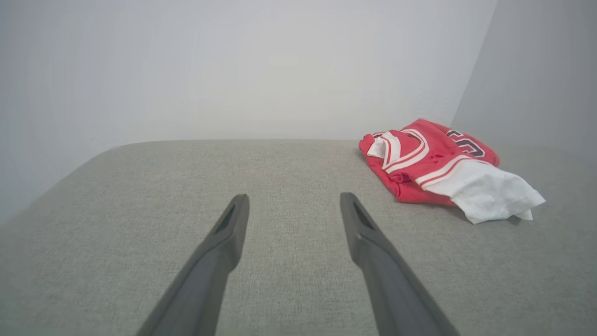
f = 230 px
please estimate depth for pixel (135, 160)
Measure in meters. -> roughly 0.398 m
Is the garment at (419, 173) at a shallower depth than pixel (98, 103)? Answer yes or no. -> yes
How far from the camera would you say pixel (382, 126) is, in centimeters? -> roughly 69.0 cm
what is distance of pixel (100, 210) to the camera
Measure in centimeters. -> roughly 28.4 cm
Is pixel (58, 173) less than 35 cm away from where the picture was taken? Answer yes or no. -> no
